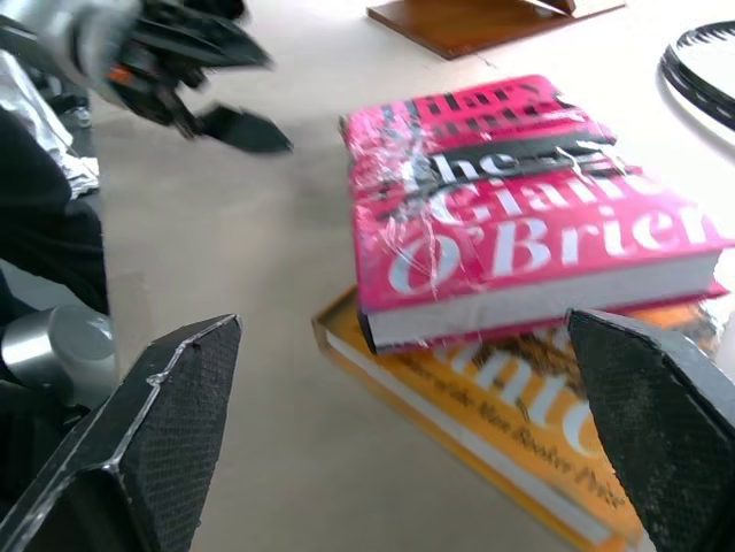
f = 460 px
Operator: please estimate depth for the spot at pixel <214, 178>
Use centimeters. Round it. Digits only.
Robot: 33
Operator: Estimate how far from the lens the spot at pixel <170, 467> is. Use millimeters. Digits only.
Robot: 66
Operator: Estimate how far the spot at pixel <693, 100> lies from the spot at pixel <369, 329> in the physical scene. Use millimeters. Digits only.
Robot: 352
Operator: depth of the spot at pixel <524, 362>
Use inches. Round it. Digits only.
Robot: 8
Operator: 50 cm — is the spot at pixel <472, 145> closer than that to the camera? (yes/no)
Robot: yes
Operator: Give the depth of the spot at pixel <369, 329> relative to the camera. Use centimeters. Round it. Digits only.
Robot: 19
